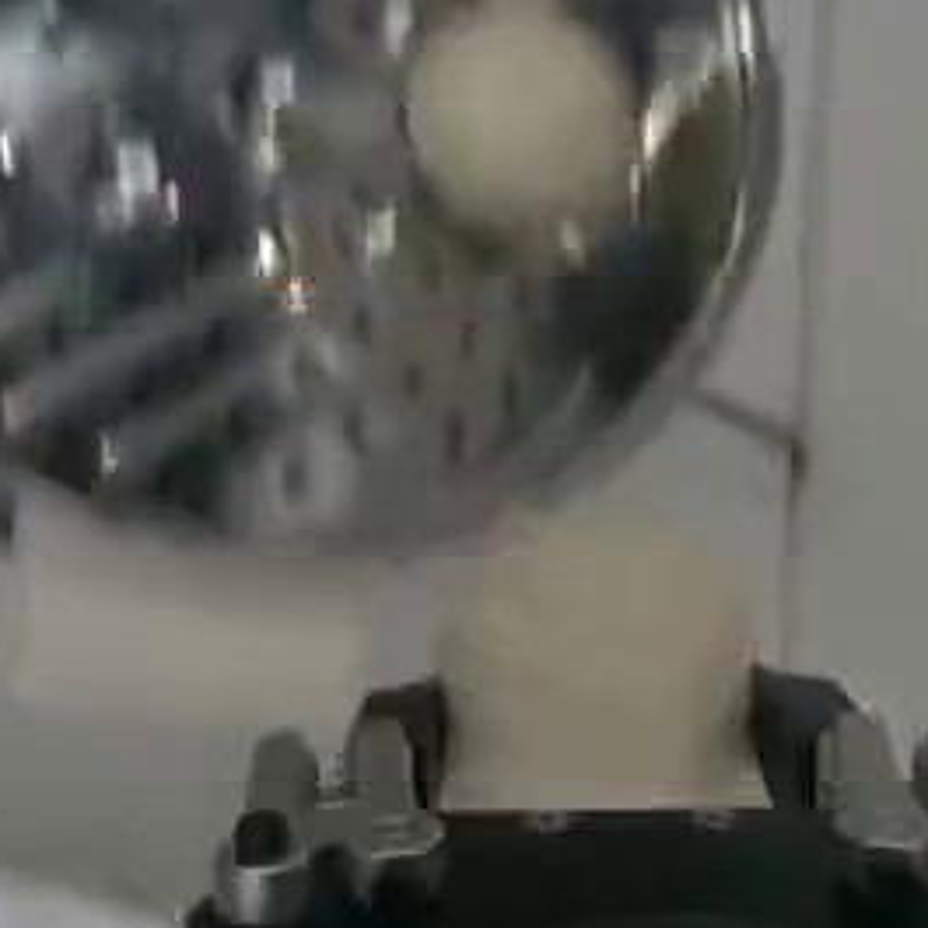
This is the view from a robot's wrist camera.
- the smooth cream-white round bun at (520,89) width estimate: 7 centimetres.
